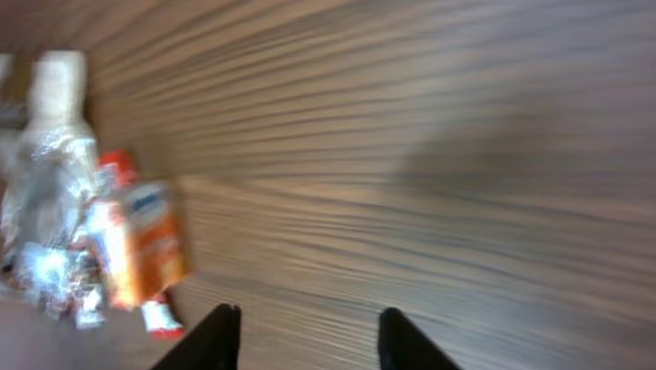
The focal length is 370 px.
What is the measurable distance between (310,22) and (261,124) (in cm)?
6.4

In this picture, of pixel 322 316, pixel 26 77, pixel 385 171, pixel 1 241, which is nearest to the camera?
pixel 385 171

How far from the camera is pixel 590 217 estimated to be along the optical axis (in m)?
0.17

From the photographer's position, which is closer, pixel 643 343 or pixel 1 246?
pixel 643 343

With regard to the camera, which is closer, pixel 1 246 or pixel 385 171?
pixel 385 171

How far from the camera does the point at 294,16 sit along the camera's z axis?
19.9cm

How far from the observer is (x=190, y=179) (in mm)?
258

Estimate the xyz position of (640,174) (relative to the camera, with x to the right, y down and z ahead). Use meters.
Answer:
(0.127, -0.004, 0.156)

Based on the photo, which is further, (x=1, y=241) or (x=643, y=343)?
(x=1, y=241)

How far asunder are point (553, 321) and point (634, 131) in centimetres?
9.3

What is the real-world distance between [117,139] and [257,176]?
13.0 cm

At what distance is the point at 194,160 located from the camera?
0.25 m

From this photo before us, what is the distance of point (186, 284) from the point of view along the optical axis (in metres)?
0.29

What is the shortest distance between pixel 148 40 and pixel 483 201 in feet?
0.76

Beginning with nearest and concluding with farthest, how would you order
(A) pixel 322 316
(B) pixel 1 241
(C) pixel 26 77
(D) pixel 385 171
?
(D) pixel 385 171, (A) pixel 322 316, (C) pixel 26 77, (B) pixel 1 241

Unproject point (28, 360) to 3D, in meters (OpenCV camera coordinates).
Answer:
(-0.377, 0.220, 0.443)

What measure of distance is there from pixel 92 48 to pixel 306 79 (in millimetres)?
181

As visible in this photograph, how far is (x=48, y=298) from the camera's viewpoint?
0.32m

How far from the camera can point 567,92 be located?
0.522 ft

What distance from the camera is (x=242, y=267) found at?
0.845 ft

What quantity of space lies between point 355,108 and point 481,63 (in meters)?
0.06

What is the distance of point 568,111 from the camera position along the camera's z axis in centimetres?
16.0

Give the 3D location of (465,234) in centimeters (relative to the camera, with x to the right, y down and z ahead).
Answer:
(6.9, 2.5, 19.0)
